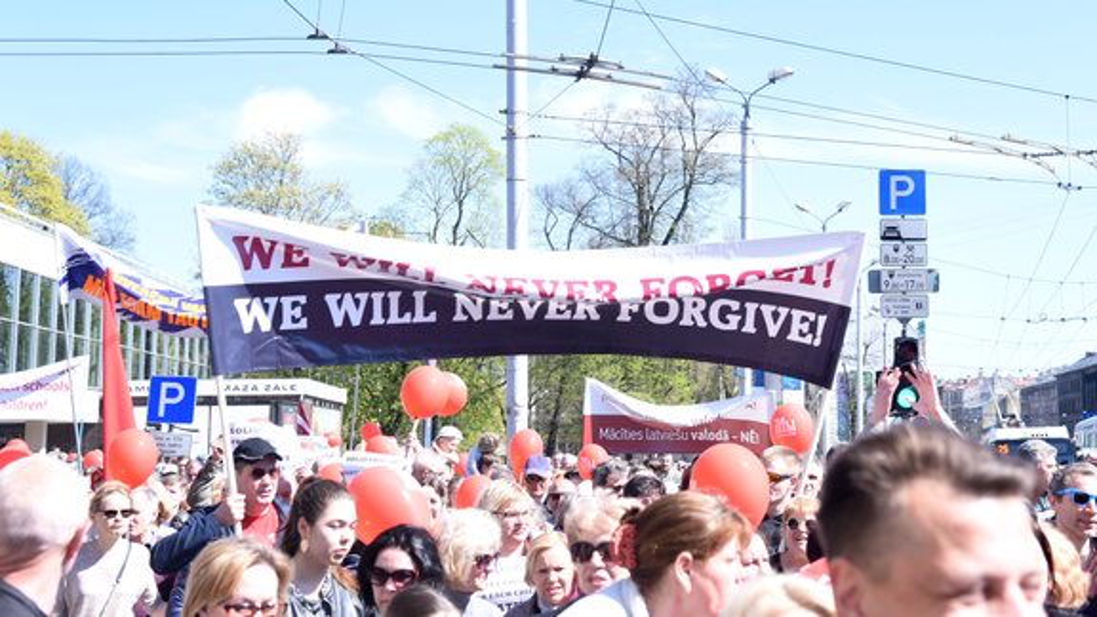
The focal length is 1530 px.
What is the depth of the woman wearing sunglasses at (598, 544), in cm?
591.8
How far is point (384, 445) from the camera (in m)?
15.35
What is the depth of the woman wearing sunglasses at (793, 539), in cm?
726.6
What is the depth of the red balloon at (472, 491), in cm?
1046.5
